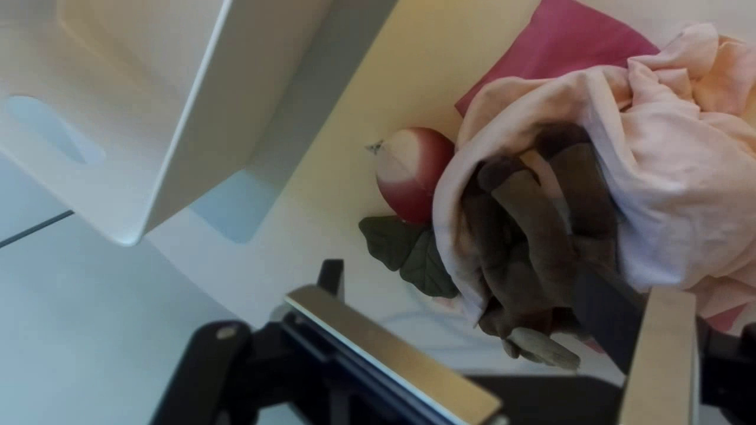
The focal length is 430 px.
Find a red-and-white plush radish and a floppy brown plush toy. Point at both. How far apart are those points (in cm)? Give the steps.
Red-and-white plush radish: pixel (416, 152), depth: about 34.5 cm
Floppy brown plush toy: pixel (534, 290), depth: about 31.2 cm
Difference in the image plane: about 13.3 cm
Depth difference = 34.5 - 31.2 = 3.3 cm
Total distance = sqrt(difference in the image plane^2 + depth difference^2) = sqrt(13.3^2 + 3.3^2) = 13.7 cm
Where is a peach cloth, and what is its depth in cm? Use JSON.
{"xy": [657, 110], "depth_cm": 26.5}
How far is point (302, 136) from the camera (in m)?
0.449
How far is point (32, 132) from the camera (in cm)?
38.8
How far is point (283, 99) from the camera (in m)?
0.436
